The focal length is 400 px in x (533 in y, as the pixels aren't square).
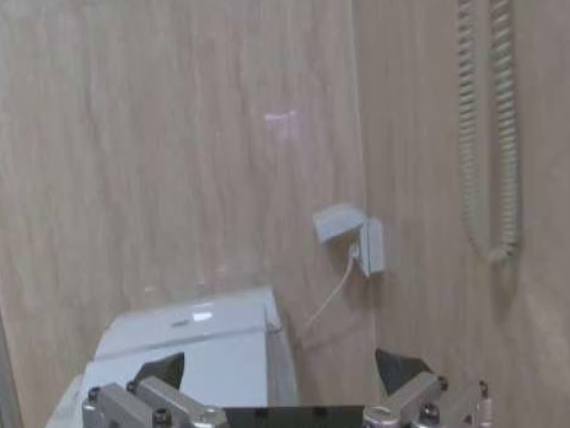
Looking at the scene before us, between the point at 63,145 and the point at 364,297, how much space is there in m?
0.815

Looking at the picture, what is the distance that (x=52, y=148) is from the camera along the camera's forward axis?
957 millimetres

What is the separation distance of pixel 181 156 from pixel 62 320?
1.469ft

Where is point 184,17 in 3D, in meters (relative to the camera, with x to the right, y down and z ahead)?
(-0.242, -0.352, 0.958)

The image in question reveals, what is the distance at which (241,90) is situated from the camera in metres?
0.984

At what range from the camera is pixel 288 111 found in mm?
996

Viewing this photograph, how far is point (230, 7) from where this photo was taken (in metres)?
0.965

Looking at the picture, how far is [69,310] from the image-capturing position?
3.248 ft

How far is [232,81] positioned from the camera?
0.980 meters

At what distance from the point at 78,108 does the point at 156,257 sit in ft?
1.087

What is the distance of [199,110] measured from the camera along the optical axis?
0.980 m

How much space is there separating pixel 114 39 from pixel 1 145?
1.124ft

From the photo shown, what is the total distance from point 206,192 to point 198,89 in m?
0.190

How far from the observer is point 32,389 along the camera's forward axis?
0.999 m

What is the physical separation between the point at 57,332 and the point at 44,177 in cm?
30.1

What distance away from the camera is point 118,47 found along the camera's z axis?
3.125 ft

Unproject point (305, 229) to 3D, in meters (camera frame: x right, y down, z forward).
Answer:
(0.050, 0.030, 1.026)

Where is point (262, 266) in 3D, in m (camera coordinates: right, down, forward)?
(-0.061, 0.102, 1.026)
